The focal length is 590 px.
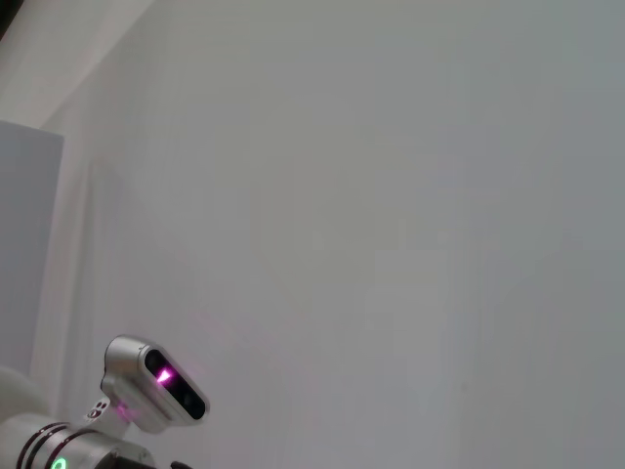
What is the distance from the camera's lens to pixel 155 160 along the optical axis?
1292mm

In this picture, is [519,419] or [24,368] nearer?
[519,419]

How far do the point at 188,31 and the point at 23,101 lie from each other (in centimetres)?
147.9

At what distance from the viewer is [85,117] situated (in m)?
1.750

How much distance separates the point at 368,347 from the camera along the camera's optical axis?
27.43 inches

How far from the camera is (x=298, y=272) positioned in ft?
2.711

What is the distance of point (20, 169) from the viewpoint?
1.622m

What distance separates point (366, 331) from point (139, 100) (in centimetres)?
98.9

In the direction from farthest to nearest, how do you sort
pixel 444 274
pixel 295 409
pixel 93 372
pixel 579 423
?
pixel 93 372
pixel 295 409
pixel 444 274
pixel 579 423

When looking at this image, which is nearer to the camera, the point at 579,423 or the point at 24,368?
the point at 579,423

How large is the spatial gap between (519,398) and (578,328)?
0.277ft

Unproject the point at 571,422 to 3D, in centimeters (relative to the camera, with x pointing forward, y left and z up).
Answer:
(50.4, -21.3, -15.8)

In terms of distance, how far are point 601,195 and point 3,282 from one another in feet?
4.885

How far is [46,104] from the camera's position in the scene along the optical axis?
84.17 inches

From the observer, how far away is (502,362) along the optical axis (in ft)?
1.848

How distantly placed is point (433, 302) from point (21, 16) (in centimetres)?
291.2

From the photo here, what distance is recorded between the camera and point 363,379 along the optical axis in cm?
69.2

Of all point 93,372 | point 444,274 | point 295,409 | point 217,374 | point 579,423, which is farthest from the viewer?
point 93,372

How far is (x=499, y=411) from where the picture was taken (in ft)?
1.823

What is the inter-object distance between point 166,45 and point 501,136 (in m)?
0.989

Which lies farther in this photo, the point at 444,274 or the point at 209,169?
the point at 209,169

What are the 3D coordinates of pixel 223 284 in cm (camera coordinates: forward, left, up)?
(97.6, 15.8, -8.1)

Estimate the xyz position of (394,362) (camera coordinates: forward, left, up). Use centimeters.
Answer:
(66.2, -8.4, -14.2)
